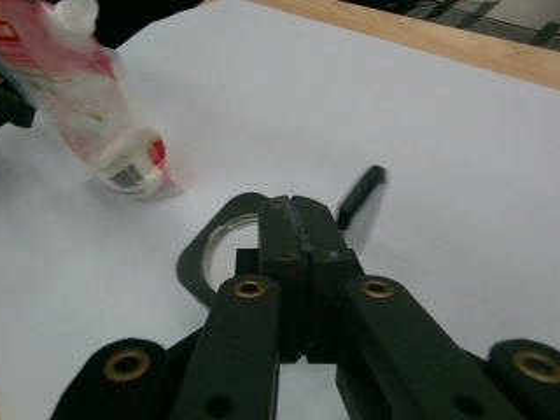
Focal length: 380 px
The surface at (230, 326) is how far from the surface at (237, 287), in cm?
About 1.2 cm
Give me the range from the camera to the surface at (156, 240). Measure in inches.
About 13.2 in
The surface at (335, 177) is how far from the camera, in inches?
About 13.2 in
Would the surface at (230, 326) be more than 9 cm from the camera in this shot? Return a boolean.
False
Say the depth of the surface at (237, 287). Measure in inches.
About 2.9 in
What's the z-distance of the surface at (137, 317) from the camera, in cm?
About 29.7 cm
